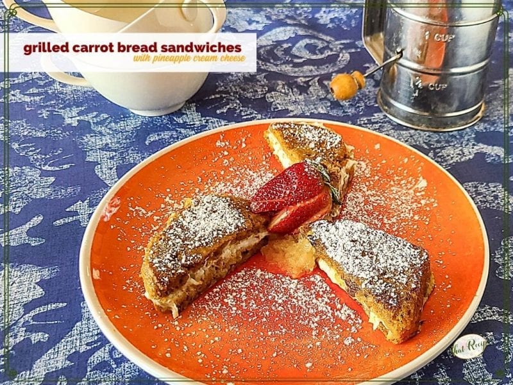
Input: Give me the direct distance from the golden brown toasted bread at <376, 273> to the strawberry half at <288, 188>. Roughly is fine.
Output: 0.07 m
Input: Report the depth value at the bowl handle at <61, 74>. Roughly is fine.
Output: 0.57 m
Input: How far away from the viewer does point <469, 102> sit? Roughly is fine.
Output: 0.58 m
